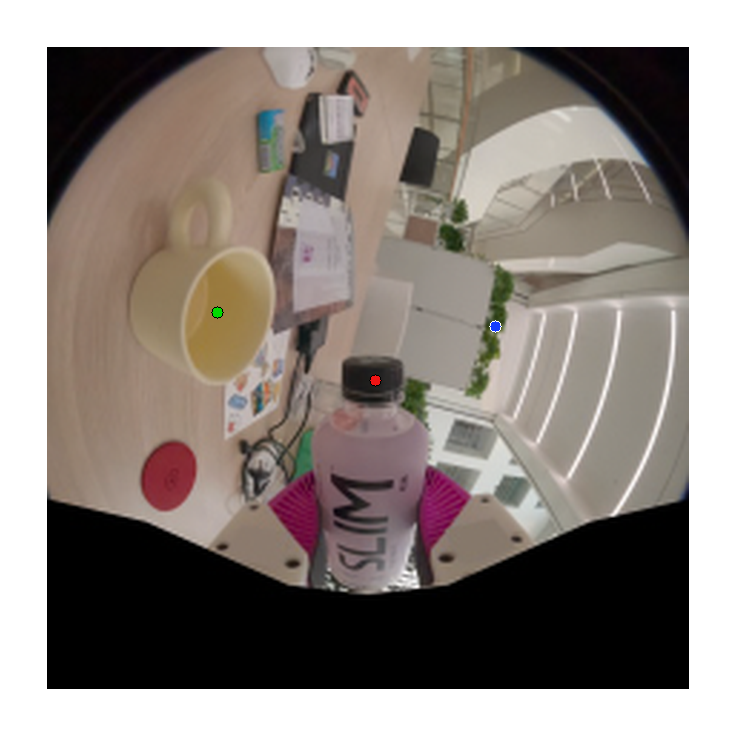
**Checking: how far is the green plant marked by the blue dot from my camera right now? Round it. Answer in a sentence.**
The range from the camera to the green plant marked by the blue dot is 273 cm.

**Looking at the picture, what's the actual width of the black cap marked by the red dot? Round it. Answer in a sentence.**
The width across the black cap marked by the red dot works out to 2 cm.

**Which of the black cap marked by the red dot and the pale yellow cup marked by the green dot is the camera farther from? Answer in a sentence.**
Comparing the black cap marked by the red dot with the pale yellow cup marked by the green dot, the object at greater depth is the pale yellow cup.

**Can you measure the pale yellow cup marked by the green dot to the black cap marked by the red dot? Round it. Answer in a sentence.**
A string stretched from the pale yellow cup marked by the green dot to the black cap marked by the red dot would measure 16 cm.

